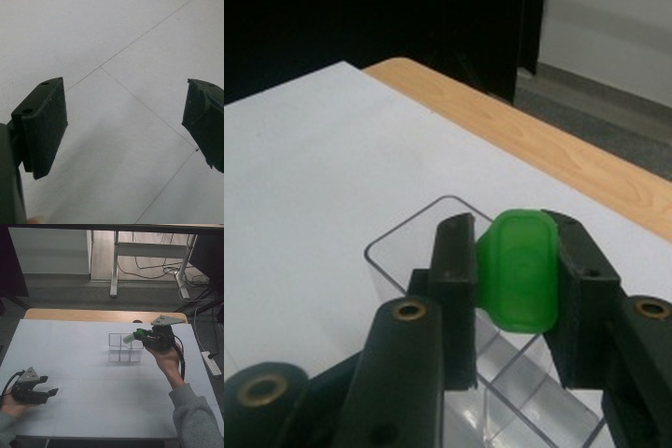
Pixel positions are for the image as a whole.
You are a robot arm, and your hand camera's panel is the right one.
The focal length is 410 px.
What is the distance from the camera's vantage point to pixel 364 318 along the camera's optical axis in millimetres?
290

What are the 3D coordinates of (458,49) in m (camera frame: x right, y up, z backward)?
(0.036, 0.585, -1.355)

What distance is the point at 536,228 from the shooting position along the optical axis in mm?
88

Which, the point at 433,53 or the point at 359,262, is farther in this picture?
the point at 433,53

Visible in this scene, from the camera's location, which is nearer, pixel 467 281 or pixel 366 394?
pixel 366 394

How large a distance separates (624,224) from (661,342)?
299 millimetres

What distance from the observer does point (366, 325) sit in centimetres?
28.5

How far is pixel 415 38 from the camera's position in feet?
4.092

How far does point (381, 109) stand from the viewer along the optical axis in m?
0.488

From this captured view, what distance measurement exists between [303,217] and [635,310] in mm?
339

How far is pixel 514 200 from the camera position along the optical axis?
364 mm

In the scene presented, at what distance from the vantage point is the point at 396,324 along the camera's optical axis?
2.67 inches

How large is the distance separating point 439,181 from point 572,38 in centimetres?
153.7

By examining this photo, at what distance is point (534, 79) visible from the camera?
1.837 m

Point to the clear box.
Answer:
(402, 245)

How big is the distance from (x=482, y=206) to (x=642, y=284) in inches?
5.77

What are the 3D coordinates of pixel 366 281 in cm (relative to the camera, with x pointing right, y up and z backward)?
(-6.1, -4.3, -31.3)
